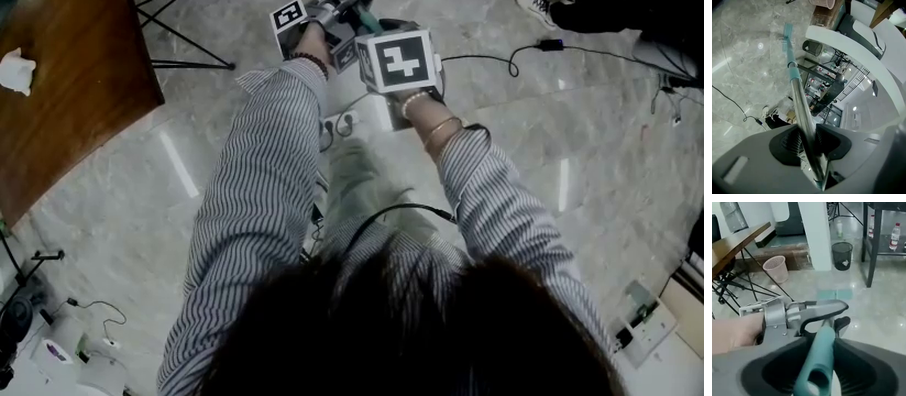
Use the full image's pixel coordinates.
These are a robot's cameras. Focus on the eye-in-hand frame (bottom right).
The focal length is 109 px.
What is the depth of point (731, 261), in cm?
116.5
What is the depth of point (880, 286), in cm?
101.3
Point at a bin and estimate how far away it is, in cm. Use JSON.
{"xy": [842, 256], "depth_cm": 113.3}
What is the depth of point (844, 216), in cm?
143.5
